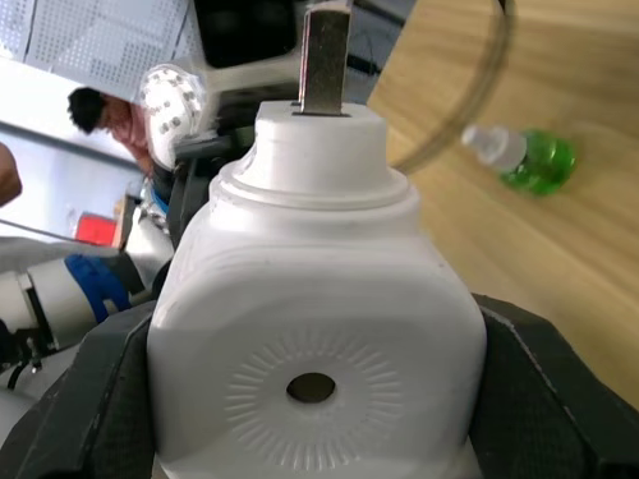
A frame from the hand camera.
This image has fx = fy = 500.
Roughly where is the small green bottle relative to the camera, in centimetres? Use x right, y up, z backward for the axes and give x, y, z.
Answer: [18.7, 7.0, -34.3]
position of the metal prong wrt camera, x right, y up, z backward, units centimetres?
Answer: [0.9, 3.7, -8.0]
